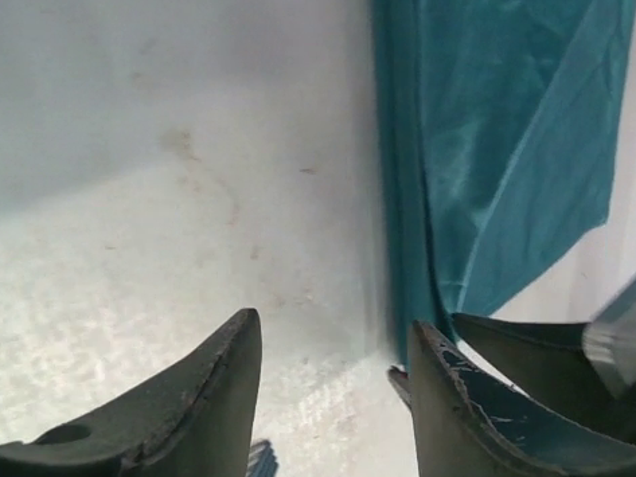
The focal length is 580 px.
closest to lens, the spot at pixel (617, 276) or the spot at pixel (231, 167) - the spot at pixel (231, 167)
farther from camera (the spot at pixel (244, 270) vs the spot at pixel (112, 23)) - the spot at pixel (244, 270)
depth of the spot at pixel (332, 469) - 292 mm
